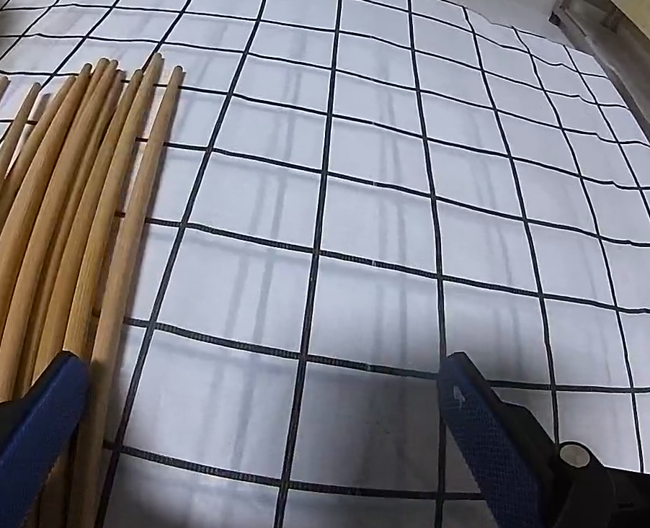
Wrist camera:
Q1. I'm trying to tell which is farther from the camera, the spot at pixel (65, 521) or the spot at pixel (210, 53).
A1. the spot at pixel (210, 53)

Q2. How much more depth does the spot at pixel (560, 60) have than the spot at pixel (421, 509)?
A2. about 0.164 m

Q3. In this picture, how far from the camera is the spot at pixel (172, 315)?
A3. about 0.131 m

Q4. Estimate how far from the lens the spot at pixel (431, 70) is.
A4. about 0.238 m

